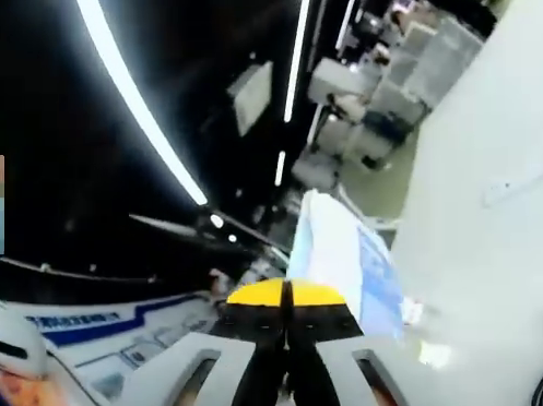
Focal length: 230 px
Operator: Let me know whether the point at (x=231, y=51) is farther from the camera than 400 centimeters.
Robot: No.
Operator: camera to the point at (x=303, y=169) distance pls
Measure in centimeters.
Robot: About 519.3 centimeters.
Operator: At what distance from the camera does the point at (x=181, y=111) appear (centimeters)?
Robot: Depth: 243.1 centimeters.
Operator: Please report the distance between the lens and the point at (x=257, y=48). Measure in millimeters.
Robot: Maybe 2846 millimeters.
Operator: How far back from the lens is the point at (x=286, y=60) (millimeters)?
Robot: The depth is 3715 millimeters.
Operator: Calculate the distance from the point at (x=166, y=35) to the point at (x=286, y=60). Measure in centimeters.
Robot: Somewhere around 273.0 centimeters.
